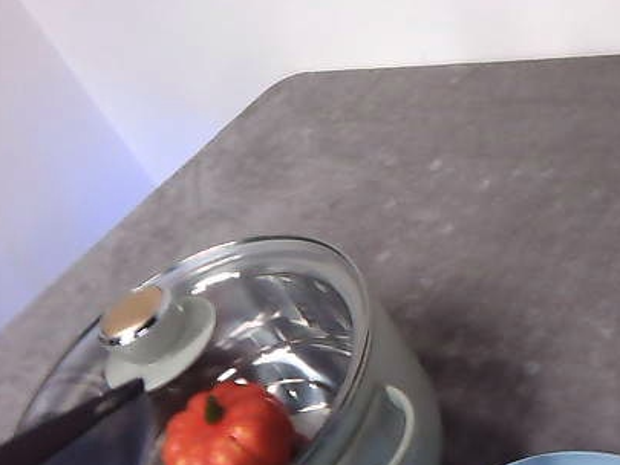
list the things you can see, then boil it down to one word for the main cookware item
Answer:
Pot
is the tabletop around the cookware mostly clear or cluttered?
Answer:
The visible tabletop is mostly clear.
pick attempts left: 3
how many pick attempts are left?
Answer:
3 pick attempts
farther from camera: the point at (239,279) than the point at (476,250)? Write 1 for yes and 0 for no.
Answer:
0
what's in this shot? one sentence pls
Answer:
A wrist-camera view of a pot with a glass-and-metal lid, a small orange-red pumpkin and a dark gripper finger, on a grey table with a bit of something light blue at the bottom right.
